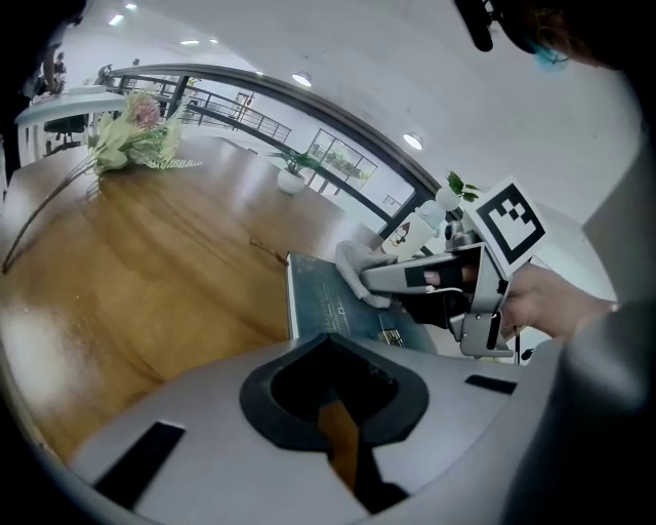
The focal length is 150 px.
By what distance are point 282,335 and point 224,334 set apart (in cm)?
4.1

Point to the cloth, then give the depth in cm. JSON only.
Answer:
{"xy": [351, 258], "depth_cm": 18.8}

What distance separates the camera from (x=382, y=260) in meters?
0.169

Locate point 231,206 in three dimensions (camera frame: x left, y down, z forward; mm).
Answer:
(125, -70, 181)

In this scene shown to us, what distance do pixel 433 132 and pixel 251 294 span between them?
15.595 feet

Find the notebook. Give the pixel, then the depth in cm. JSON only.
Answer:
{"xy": [322, 303], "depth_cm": 13.5}

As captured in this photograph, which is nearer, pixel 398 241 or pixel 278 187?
pixel 278 187

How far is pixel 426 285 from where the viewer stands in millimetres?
127

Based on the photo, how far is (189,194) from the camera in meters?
0.149

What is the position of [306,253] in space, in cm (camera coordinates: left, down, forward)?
(2.4, -0.7, 20.1)

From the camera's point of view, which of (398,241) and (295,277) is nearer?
(295,277)

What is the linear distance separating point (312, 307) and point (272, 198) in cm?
21.8

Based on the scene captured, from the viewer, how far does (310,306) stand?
0.413 ft

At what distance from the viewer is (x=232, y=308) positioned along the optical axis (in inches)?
3.99

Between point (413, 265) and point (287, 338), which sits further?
point (413, 265)

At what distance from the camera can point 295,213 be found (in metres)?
0.268

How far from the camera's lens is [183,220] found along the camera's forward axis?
123 millimetres

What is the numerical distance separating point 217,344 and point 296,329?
5.4 centimetres

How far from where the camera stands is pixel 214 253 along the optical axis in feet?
0.402
